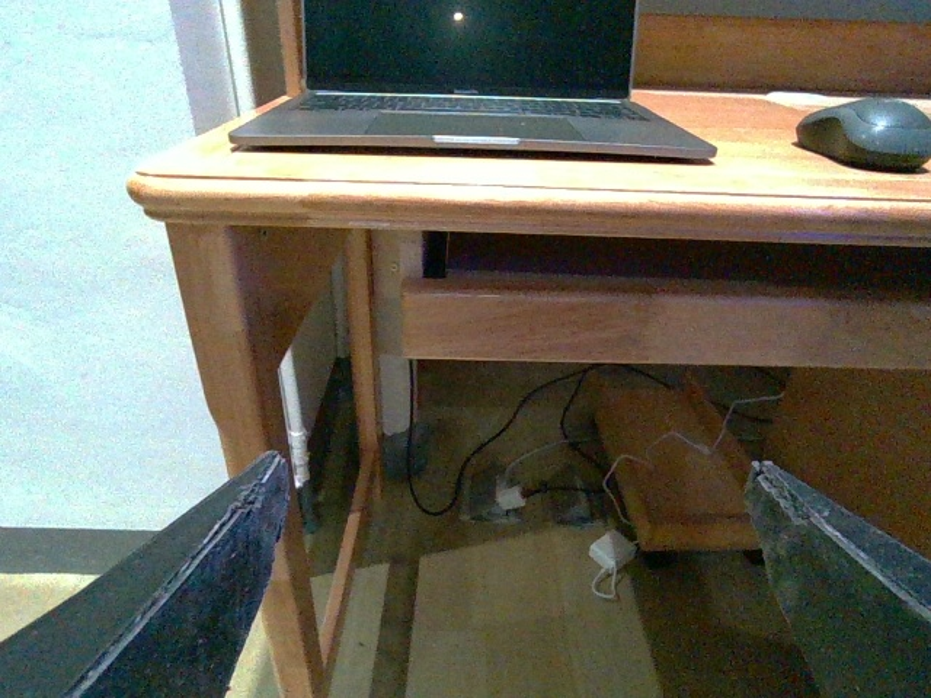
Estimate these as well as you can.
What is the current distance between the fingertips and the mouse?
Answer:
~37.8 cm
